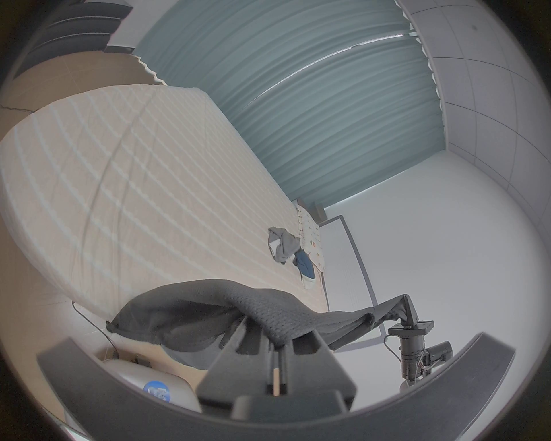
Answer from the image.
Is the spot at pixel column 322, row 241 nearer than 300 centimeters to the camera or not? Yes
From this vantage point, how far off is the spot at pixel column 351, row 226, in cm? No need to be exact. Approximately 167 centimeters.
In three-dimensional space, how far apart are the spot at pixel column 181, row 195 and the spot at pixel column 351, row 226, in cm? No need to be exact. Estimated: 175 centimeters.
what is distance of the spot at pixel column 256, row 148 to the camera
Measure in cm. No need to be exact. Roughly 160 centimeters from the viewpoint.
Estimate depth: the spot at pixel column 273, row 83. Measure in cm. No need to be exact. 114 centimeters, roughly.
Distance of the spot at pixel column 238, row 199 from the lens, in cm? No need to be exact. About 78 centimeters from the camera.
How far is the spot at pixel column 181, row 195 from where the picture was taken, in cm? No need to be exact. Roughly 47 centimeters.
